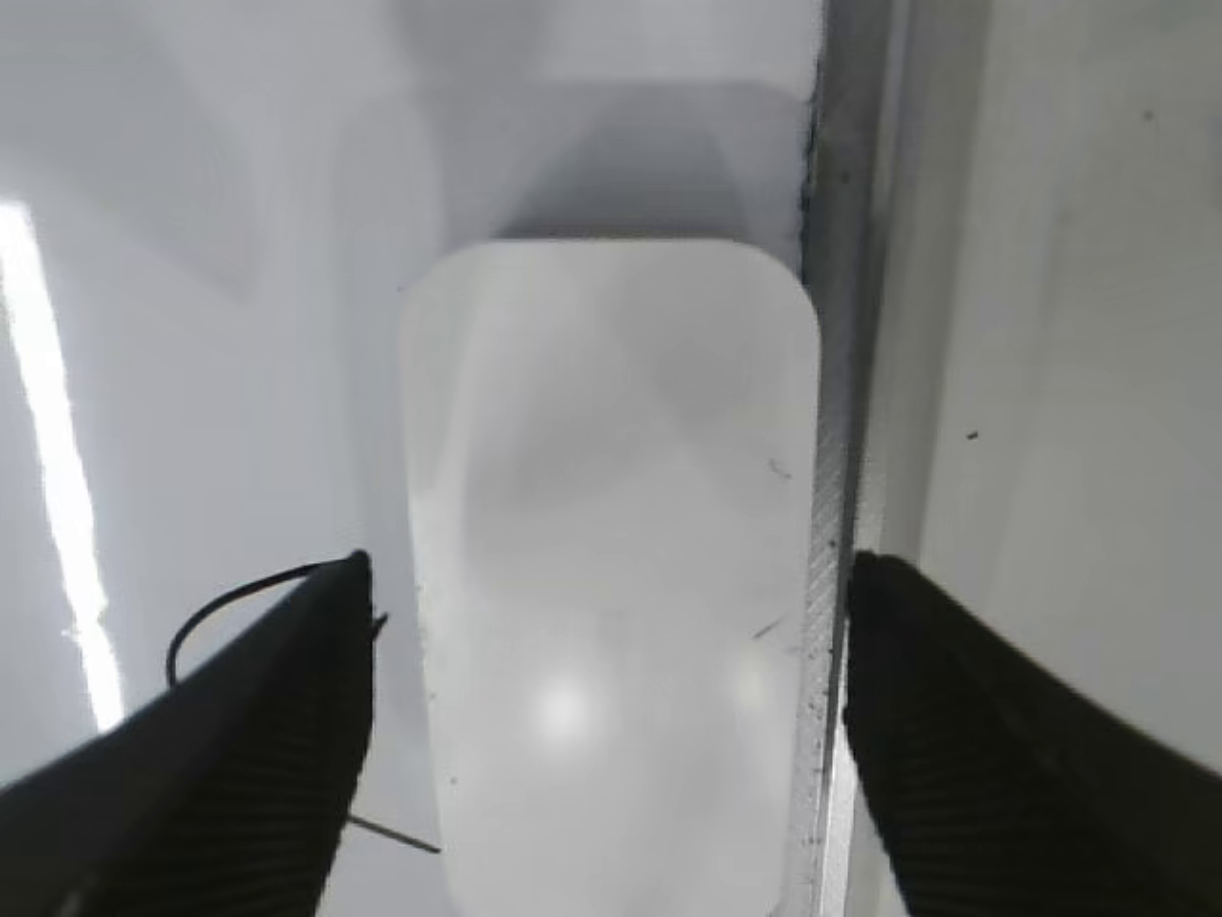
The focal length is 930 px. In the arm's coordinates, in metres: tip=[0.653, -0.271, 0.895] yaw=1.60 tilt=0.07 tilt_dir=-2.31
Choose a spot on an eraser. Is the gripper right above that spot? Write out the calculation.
Eraser: at (611, 633)
Spot straight below the gripper: (610, 530)
Gap right in the image ≈ 0.000 m
Gap up in the image ≈ -0.018 m
Image right, in the arm's axes = (cos(yaw), sin(yaw)) = (cos(1.60), sin(1.60)) = (-0.029, 1.000)
Image up, in the arm's axes = (-sin(yaw), cos(yaw)) = (-1.000, -0.029)
Move = gap right × image right + gap up × image up = 0.000 × (-0.029, 1.000) + (-0.018) × (-1.000, -0.029) = (0.018, 0.001) m
Goal = tip + move = (0.653, -0.271) + (0.018, 0.001) = (0.671, -0.270) m
Distance to move = √(0.018² + 0.001²) = 0.018 m
Lined up (within 0.02 m)? 0.018 < 0.02, so yes
